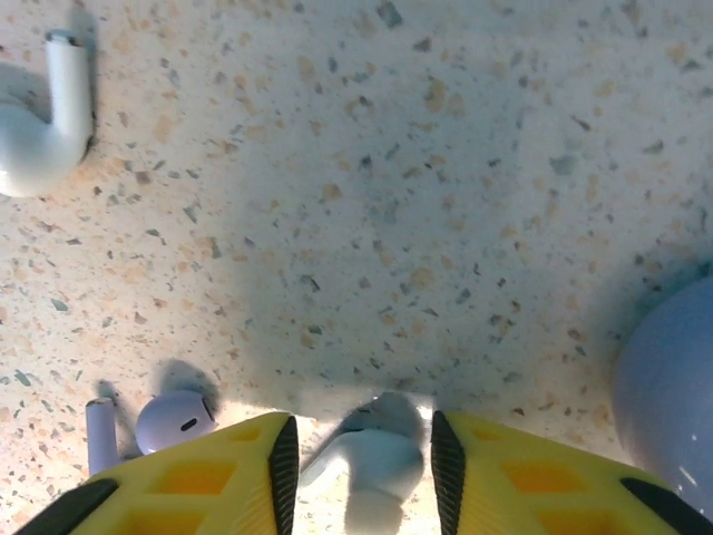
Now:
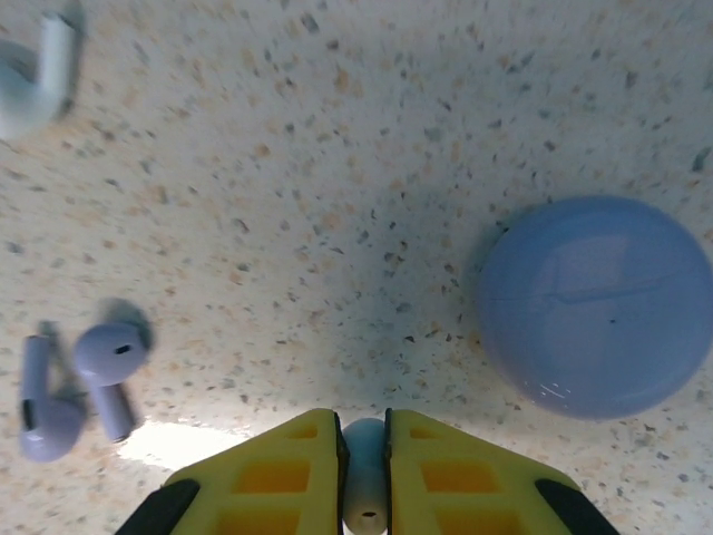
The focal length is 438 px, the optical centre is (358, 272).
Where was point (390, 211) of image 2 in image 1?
[499, 265]
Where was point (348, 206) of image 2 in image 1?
[444, 260]
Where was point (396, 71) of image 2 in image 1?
[512, 78]
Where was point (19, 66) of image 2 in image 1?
[28, 96]
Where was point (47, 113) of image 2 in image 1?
[68, 158]
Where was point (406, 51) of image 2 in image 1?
[527, 49]
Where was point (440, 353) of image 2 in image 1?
[556, 428]
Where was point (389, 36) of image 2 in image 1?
[503, 26]
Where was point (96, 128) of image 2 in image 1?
[127, 169]
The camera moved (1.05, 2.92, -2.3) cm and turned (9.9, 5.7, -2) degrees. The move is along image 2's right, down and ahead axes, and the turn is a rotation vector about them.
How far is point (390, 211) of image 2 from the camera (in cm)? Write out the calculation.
In image 1: (499, 265)
Lens distortion: small
Corrected for the turn = (499, 265) rotated by (-9.9, -5.7, 2) degrees = (453, 345)
Disparity in y = 345 − 211 = 134 px
Pixels from centre = 345 − 272 = 73 px
Depth = (focal length × move down − pixels from centre × move ahead) ÷ disparity = (438 × 2.92 − 73 × (-2.3)) ÷ 134 = (1278.96 − (-167.9)) ÷ 134 = 1446.86 ÷ 134 = 10.8 cm
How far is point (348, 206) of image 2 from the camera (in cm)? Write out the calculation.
In image 1: (444, 260)
Lens distortion: small
Corrected for the turn = (444, 260) rotated by (-9.9, -5.7, 2) degrees = (399, 338)
Disparity in y = 338 − 206 = 132 px
Pixels from centre = 338 − 272 = 66 px
Depth = (focal length × move down − pixels from centre × move ahead) ÷ disparity = (438 × 2.92 − 66 × (-2.3)) ÷ 132 = (1278.96 − (-151.8)) ÷ 132 = 1430.76 ÷ 132 = 10.8 cm
